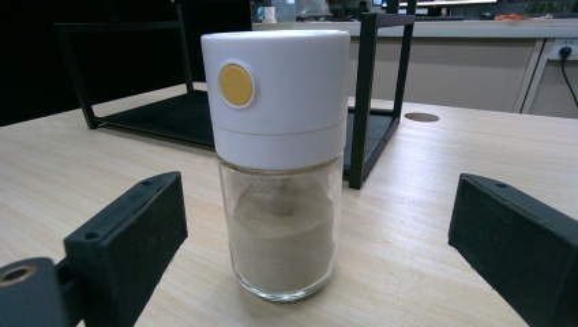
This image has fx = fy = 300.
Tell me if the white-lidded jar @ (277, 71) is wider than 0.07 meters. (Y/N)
N.

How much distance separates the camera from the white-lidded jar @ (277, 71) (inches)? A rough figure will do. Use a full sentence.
The camera sees the white-lidded jar @ (277, 71) at a depth of 4 inches.

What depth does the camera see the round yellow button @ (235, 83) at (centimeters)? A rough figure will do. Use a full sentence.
From where the picture was taken, the round yellow button @ (235, 83) is about 10 centimeters away.

